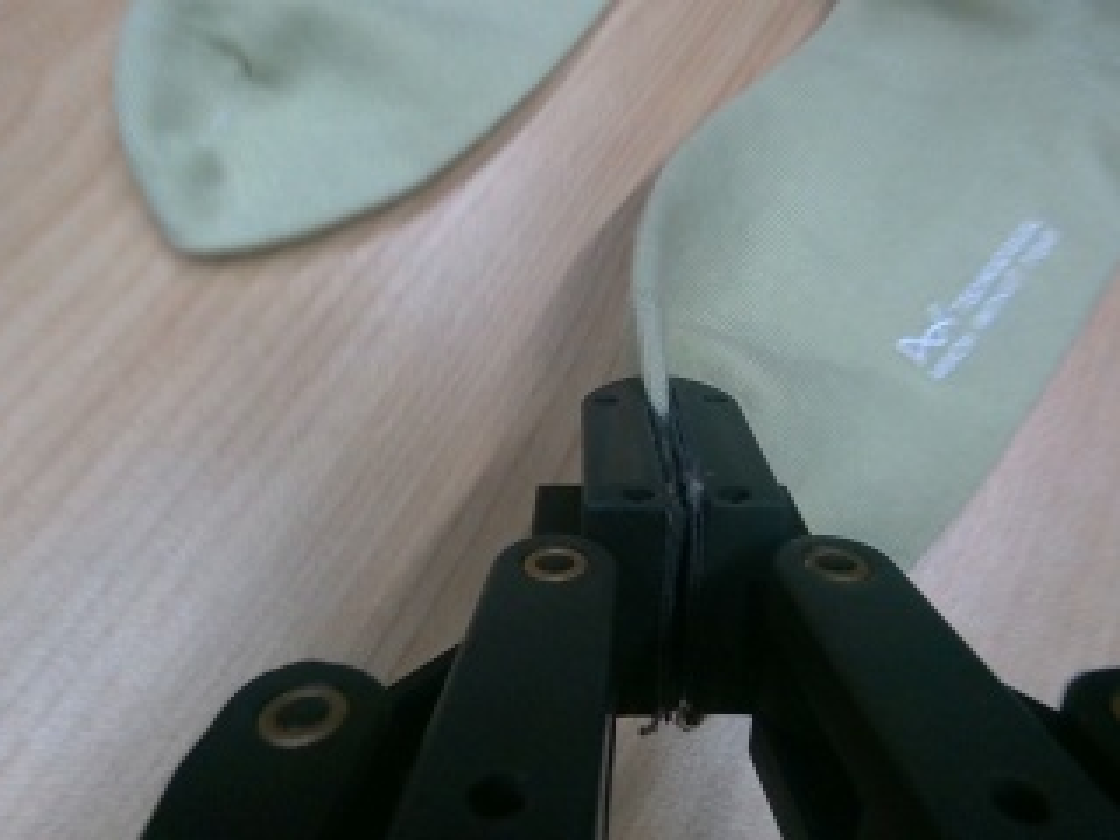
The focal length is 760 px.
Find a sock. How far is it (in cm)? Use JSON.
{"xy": [897, 215], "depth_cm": 14.6}
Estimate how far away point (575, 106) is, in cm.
15.1
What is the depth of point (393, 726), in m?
0.060
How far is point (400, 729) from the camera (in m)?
0.061
